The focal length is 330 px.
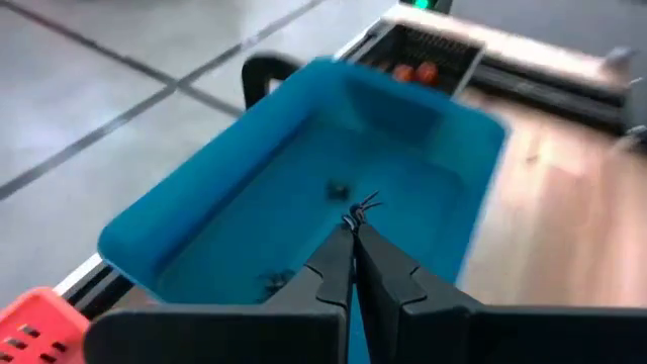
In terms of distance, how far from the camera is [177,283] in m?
0.23

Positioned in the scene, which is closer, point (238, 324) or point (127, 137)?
point (238, 324)

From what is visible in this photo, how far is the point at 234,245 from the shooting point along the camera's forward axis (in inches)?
9.95

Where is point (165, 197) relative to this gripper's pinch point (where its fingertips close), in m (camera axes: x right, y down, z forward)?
(-0.119, -0.010, 0.111)

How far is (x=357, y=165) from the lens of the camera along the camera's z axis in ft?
1.03

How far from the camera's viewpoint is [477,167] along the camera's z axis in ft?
0.93

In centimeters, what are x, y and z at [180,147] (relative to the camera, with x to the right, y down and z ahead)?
(-68.9, -17.8, 155.0)

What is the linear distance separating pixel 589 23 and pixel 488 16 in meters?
0.30

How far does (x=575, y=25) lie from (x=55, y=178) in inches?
80.83

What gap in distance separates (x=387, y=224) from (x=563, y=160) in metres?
0.21

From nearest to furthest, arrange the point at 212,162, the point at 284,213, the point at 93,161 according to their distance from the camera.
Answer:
the point at 212,162, the point at 284,213, the point at 93,161

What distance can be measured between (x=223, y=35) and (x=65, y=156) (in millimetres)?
1285

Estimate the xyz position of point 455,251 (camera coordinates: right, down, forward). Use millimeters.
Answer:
(83, 43, 210)

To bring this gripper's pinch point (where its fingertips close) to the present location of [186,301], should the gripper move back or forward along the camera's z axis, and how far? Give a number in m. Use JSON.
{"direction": "forward", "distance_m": 0.112}

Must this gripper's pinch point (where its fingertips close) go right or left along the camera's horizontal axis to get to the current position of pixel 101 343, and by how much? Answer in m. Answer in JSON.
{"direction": "left", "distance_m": 0.034}

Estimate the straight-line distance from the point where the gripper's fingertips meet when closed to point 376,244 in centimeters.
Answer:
2.4

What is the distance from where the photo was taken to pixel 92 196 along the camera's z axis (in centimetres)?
135.7

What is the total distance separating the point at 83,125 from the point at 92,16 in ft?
4.30

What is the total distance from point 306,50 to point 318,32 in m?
0.26

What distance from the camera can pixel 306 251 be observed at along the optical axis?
0.833 feet

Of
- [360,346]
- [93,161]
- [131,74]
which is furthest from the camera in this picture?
[131,74]

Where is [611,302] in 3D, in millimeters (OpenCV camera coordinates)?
(209, 87, 237)

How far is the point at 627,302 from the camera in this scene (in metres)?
0.24

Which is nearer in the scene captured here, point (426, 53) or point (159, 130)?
point (426, 53)

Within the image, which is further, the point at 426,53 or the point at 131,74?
the point at 131,74

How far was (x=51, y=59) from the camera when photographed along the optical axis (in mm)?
2010

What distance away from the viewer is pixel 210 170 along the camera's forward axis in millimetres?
250
